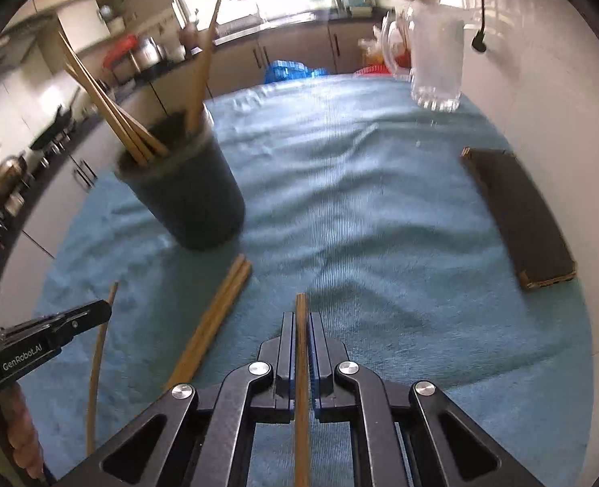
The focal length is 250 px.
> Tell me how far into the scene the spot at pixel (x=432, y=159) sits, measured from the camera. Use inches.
8.7 in.
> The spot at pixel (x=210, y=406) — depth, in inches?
2.4 in.
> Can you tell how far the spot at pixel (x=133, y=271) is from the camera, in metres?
0.213 m.
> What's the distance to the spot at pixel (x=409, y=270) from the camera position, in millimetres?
162 mm.
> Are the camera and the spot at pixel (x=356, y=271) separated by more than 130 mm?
Yes.
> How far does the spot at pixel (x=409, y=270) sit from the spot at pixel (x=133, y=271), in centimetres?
25.4 cm.
